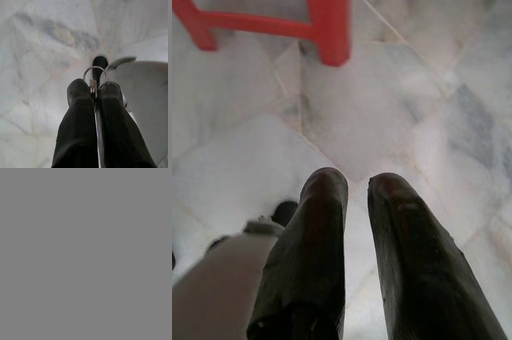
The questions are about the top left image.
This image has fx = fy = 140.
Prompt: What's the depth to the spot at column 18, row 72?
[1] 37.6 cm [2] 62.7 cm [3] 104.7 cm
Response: [2]

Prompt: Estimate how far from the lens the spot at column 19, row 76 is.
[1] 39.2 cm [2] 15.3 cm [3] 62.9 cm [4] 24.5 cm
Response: [3]

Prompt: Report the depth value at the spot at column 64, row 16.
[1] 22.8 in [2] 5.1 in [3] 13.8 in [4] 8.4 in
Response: [1]

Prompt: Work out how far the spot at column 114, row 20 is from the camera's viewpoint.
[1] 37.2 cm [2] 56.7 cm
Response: [2]

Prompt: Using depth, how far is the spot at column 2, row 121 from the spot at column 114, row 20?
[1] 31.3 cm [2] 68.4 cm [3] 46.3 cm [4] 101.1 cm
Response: [2]

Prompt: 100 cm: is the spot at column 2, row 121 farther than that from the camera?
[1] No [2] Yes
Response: [1]

